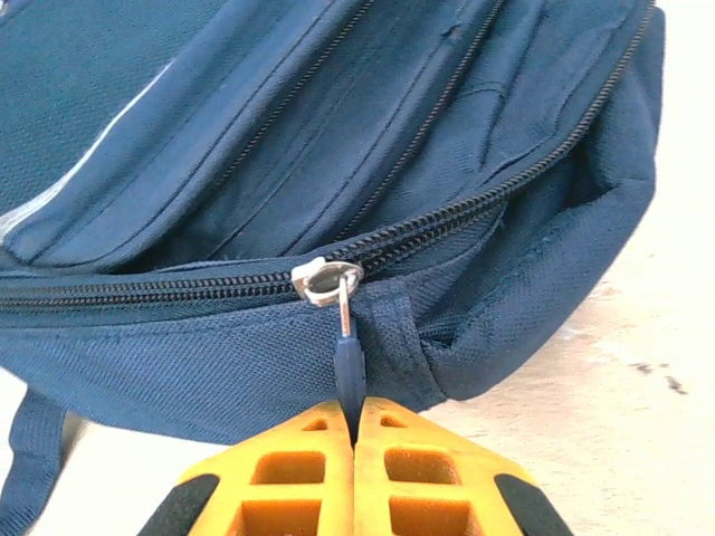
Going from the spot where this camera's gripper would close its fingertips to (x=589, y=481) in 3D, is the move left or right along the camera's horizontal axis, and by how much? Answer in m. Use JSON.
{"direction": "right", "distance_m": 0.070}

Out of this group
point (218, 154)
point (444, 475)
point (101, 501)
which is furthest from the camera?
point (101, 501)

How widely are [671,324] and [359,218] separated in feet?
0.352

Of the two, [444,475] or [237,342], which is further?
[237,342]

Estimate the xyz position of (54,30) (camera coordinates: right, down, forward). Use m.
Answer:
(-0.131, -0.102, 0.190)

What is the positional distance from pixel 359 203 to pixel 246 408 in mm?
64

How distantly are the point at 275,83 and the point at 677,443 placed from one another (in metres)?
0.162

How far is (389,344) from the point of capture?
0.097 m

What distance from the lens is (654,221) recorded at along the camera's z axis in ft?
0.508

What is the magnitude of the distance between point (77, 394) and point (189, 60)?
11.2 centimetres

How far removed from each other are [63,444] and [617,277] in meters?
0.234

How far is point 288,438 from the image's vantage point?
2.95 inches

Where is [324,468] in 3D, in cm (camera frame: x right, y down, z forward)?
(-0.5, 3.2, 7.0)

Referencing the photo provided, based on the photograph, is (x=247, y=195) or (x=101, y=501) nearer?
(x=247, y=195)

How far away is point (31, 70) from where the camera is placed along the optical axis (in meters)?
0.182

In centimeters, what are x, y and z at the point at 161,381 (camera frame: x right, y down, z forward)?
(-4.7, 2.8, 10.7)

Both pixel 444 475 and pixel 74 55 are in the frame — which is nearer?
pixel 444 475

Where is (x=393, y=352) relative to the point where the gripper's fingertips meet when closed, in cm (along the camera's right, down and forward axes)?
(0.8, -1.5, 0.4)

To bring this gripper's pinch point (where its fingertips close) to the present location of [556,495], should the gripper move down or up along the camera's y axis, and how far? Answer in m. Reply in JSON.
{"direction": "down", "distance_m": 0.036}

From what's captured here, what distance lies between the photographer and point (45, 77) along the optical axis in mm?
179

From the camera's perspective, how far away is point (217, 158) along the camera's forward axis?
130mm

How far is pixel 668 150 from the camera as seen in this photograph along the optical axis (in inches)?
6.41

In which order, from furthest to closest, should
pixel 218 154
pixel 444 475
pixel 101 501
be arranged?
pixel 101 501 > pixel 218 154 > pixel 444 475

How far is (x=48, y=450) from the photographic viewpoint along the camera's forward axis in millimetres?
186

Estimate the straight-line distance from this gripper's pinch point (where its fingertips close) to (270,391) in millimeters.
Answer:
24

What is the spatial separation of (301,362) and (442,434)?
1.47 inches

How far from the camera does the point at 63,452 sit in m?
0.189
